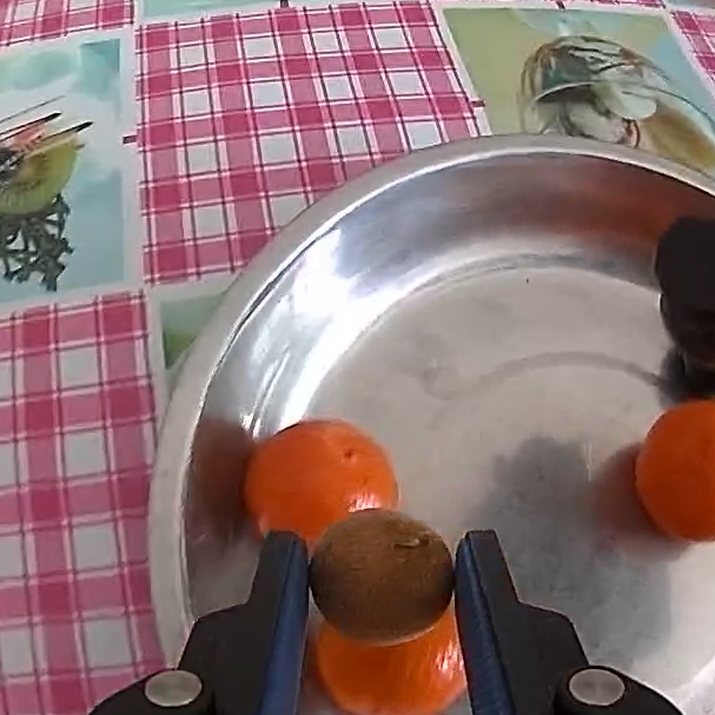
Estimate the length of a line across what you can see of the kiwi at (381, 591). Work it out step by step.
True span ≈ 2.3 cm
Endpoints: (381, 510), (381, 643)
Span in the image = 643 - 510 = 133 px
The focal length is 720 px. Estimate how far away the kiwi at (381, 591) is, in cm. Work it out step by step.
Distance = focal length × true span / span in the image = 720 × 2.3 / 133 = 12.5 cm
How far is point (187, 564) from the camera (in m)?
0.152
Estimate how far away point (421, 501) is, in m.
0.195
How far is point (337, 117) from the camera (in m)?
0.248
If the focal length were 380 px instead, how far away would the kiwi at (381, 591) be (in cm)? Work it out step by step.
Distance = focal length × true span / span in the image = 380 × 2.3 / 133 = 6.6 cm
